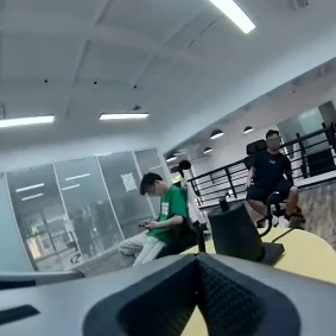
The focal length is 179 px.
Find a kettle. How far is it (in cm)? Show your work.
Pixel: (234, 228)
Edges: (213, 238), (256, 227)
Size in the image = sqrt((256 - 213)**2 + (238 - 227)**2) = 44 px
True size ~ 11.9 cm
Distance from the camera = focal length * true size / size in the image = 179 * 11.9 / 44 = 48.4 cm
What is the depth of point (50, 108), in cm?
350.6
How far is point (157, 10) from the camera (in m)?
2.390
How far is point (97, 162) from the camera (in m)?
4.376
